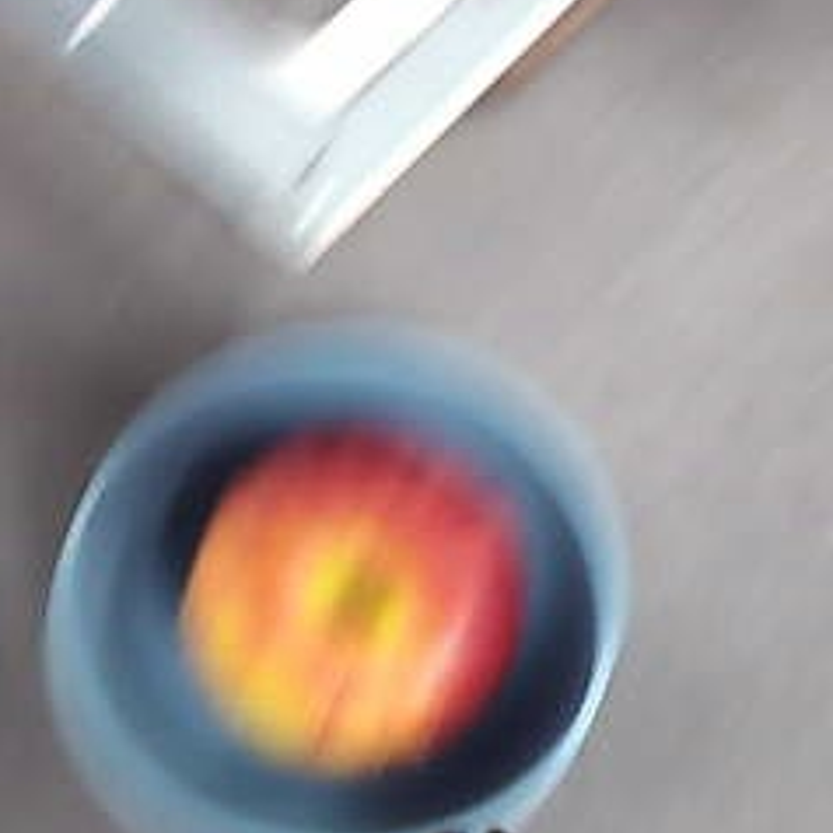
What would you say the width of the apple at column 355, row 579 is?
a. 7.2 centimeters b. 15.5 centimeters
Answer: a.
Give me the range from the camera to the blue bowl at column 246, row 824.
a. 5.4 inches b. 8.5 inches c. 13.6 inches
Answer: c.
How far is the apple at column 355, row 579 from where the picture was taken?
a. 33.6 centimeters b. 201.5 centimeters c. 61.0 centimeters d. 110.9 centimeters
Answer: a.
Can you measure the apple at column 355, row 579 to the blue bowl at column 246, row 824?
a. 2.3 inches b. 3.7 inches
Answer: a.
